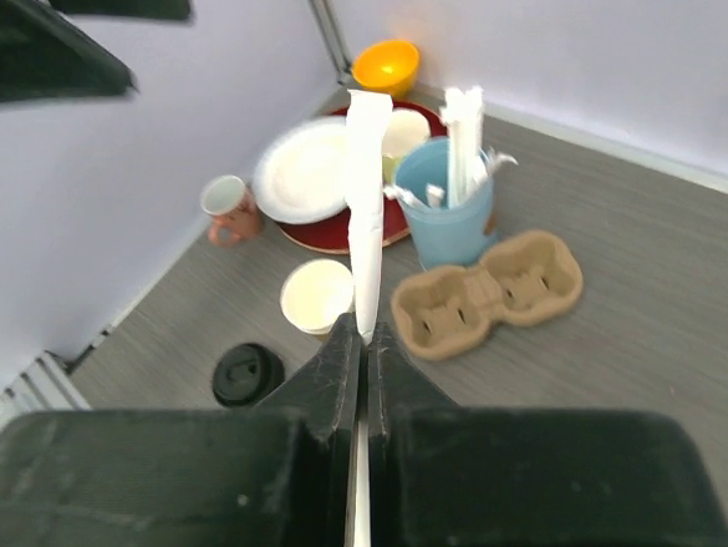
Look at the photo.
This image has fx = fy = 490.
From the camera's point of view, which is nearer: the spot at (513, 126) or the spot at (528, 271)?
A: the spot at (528, 271)
B: the spot at (513, 126)
A
Roughly how much farther back than the spot at (711, 152) is the spot at (346, 90)?
A: 11.3in
B: 1.1in
C: 5.3in
D: 2.4in
A
What's the distance to the spot at (463, 167) from the camera position?
A: 10.6in
B: 5.4in
C: 21.0in
D: 2.7in
C
